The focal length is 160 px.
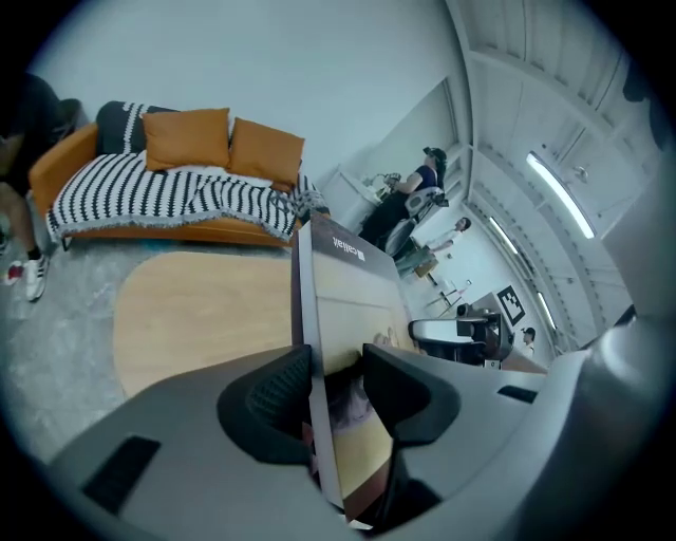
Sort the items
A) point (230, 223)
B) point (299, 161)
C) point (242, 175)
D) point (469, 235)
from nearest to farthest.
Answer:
1. point (230, 223)
2. point (242, 175)
3. point (299, 161)
4. point (469, 235)

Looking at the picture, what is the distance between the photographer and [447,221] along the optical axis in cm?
459.3

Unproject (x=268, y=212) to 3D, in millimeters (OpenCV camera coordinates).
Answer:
(-445, -354, 986)

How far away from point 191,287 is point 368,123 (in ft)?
6.225

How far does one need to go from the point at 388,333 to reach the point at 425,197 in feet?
5.245

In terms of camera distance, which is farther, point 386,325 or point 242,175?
point 242,175

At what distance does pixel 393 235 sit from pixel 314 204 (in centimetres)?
90.4

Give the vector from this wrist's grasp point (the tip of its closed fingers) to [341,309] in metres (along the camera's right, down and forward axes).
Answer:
(-0.004, -0.023, 0.002)

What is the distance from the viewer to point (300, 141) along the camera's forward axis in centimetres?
109.3

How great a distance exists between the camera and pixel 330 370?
3.64 inches

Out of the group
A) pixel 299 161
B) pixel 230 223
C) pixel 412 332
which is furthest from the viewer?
pixel 299 161

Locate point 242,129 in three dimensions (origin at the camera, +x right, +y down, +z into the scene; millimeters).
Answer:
(-635, -929, 792)

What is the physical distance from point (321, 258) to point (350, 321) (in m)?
0.051

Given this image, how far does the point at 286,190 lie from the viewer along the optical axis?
1.241 metres

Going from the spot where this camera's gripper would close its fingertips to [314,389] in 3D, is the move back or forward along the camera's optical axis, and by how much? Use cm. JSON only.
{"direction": "back", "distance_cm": 2.2}

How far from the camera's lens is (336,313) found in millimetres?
109

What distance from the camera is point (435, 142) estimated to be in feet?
6.510

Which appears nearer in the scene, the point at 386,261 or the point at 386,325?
the point at 386,325

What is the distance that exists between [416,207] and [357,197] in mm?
582

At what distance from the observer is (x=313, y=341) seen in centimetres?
9.8

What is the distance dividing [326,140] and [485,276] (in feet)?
19.188

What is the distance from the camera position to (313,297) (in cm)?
10.6

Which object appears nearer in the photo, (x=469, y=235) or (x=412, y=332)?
(x=412, y=332)

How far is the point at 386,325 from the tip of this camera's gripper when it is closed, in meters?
0.039

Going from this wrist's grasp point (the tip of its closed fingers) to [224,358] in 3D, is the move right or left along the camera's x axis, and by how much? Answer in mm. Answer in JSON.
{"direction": "left", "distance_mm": 306}

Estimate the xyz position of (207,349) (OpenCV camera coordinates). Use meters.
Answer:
(-0.337, 0.217, 0.325)

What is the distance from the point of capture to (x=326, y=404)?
82 mm
